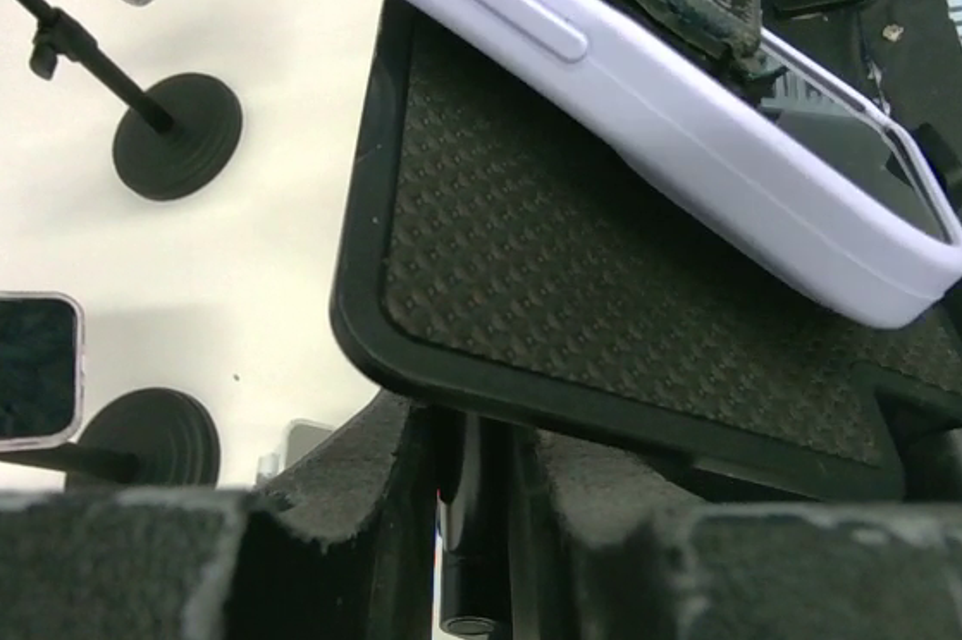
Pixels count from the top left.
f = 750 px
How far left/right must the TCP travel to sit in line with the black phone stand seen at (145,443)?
8.7 inches to the left
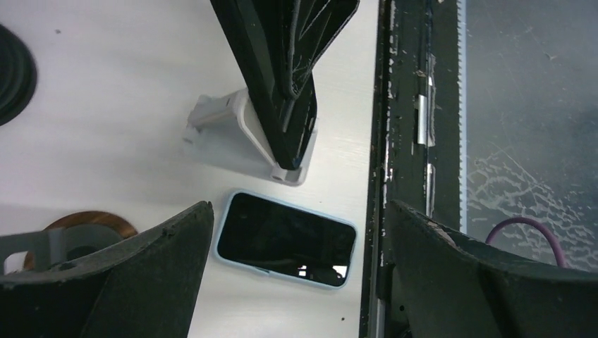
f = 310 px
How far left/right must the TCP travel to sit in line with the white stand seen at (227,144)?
3.1 inches to the left
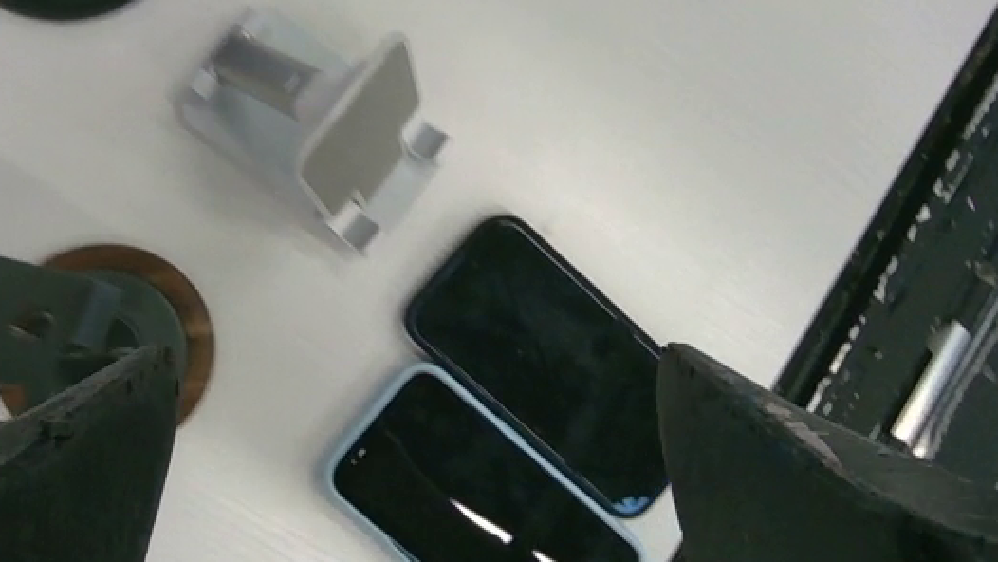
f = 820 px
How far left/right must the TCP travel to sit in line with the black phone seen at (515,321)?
1.8 inches to the right
